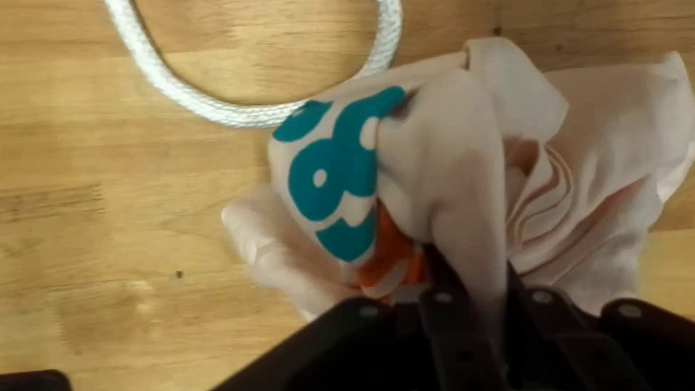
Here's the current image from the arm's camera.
(1) Quick check: how far is the point at x=365, y=31 from the point at x=234, y=312? Report lengths in inches. Tell me briefly.
Solution: roughly 8.7 in
(2) What is the true 3D distance from the point at x=483, y=284 to the point at x=257, y=126? Report lengths in inches. Tell me briefly.
Solution: ~8.9 in
(3) Is the point at x=257, y=126 further back in the scene than the point at x=201, y=333? Return a boolean.
Solution: false
(4) Please identify which of the point at x=234, y=312 and the point at x=542, y=0 is nearest the camera. Tell me briefly.
Solution: Going with the point at x=542, y=0.
(5) whether the point at x=483, y=284 is farther from the viewer than the point at x=97, y=254
Return a boolean.
Solution: false
